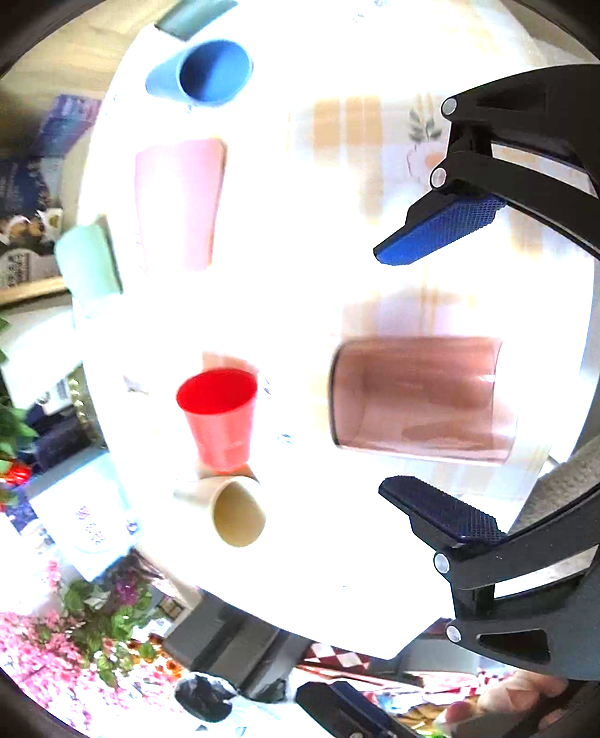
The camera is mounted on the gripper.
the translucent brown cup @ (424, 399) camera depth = 12 cm.
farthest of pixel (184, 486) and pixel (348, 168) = Pixel (184, 486).
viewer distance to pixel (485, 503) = 18 cm.
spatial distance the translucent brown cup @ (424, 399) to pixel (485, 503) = 14 cm.
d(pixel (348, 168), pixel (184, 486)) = 33 cm.
